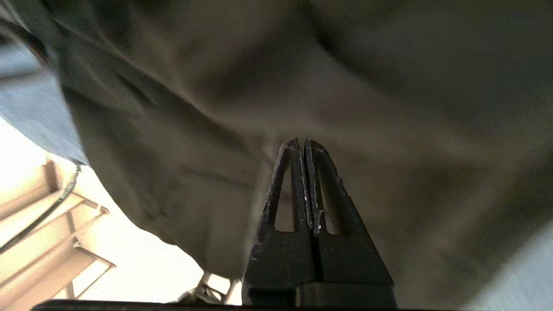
Operator: If you measured from the camera, would the spot at (257, 108) or the spot at (465, 69) be closer?
Robot: the spot at (465, 69)
Operator: Is the spot at (95, 17) in excess of 0.1 m from the lens? Yes or no?
Robot: yes
Operator: How much larger is the depth of the spot at (214, 198) than that of the spot at (295, 66)?
Robot: 0.089 m
